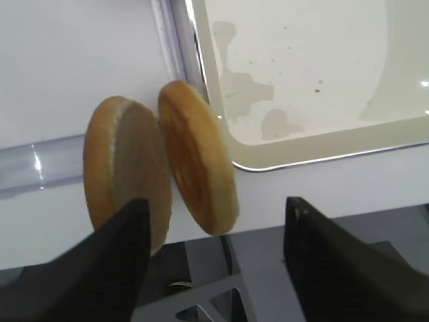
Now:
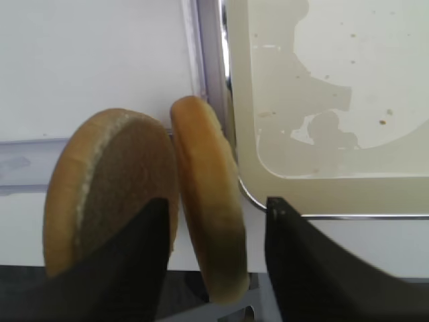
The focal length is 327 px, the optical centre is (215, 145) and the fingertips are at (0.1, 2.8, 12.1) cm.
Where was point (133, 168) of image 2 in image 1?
[137, 141]
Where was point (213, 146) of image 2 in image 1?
[202, 109]
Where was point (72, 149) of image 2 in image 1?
[97, 122]
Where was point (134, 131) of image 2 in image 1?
[134, 111]
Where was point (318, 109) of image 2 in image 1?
[269, 86]
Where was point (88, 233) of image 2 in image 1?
[117, 182]
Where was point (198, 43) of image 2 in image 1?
[171, 46]
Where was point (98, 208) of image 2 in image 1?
[120, 166]
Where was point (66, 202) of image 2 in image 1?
[100, 158]
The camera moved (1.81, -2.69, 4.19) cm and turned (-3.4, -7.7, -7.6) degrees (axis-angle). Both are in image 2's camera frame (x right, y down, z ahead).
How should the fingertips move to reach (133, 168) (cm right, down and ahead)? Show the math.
In image 1: (137, 141)
Lens distortion: small
Without the rotation = (137, 141) rotated by (3.4, 7.7, 7.6) degrees = (184, 115)
Disparity in y = 115 − 168 = -53 px
Pixels from centre = 115 − 145 = -30 px
Depth = (focal length × move down − pixels from centre × move ahead) ÷ disparity = (327 × (-2.69) − (-30) × 4.19) ÷ (-53) = (-879.63 − (-125.7)) ÷ (-53) = -753.93 ÷ (-53) = 14.2 cm
Right of the camera = (x − centre x) × depth ÷ focal length = (133 − 215) × 14.2 ÷ 327 = -3.6 cm
Down from the camera = (y − centre y) × depth ÷ focal length = (168 − 145) × 14.2 ÷ 327 = 1.0 cm
Offset = (right, down, depth) − fingertips = (-3.6, 1.0, 14.2) − (0.1, 2.8, 12.1) = (-3.7, -1.8, 2.1) cm
Between the fingers? no
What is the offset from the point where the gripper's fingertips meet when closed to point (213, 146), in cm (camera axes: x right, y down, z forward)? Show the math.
In image 1: (202, 109)
Lens distortion: small
Without the rotation = (202, 109) rotated by (3.4, 7.7, 7.6) degrees = (252, 91)
Disparity in y = 91 − 146 = -55 px
Pixels from centre = 91 − 145 = -54 px
Depth = (focal length × move down − pixels from centre × move ahead) ÷ disparity = (327 × (-2.69) − (-54) × 4.19) ÷ (-55) = (-879.63 − (-226.26)) ÷ (-55) = -653.37 ÷ (-55) = 11.9 cm
Right of the camera = (x − centre x) × depth ÷ focal length = (213 − 215) × 11.9 ÷ 327 = -0.1 cm
Down from the camera = (y − centre y) × depth ÷ focal length = (146 − 145) × 11.9 ÷ 327 = 0.0 cm
Offset = (right, down, depth) − fingertips = (-0.1, 0.0, 11.9) − (0.1, 2.8, 12.1) = (-0.2, -2.8, -0.2) cm
Between the fingers? no
